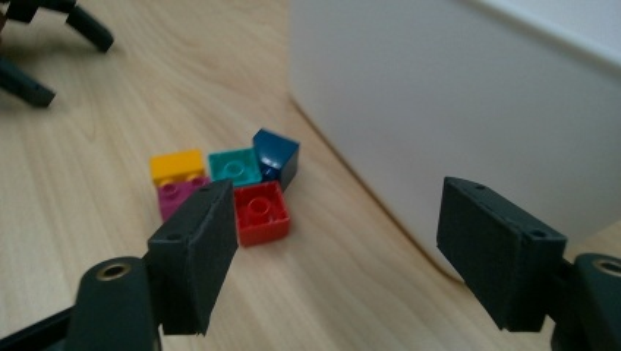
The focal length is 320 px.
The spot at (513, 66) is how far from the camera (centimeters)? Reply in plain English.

From where the picture was taken, the spot at (513, 66) is about 11.3 centimeters away.

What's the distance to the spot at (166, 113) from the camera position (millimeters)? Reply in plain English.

Measured from the camera, the spot at (166, 113) is 275 millimeters away.

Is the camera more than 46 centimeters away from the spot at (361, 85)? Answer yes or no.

no

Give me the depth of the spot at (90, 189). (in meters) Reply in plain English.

The spot at (90, 189) lies at roughly 0.218 meters from the camera.

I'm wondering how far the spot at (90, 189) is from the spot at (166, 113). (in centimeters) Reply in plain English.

In the real scene, the spot at (166, 113) and the spot at (90, 189) are separated by 9.0 centimeters, point to point.

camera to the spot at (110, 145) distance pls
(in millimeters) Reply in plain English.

Looking through the camera, the spot at (110, 145) is about 246 millimeters away.

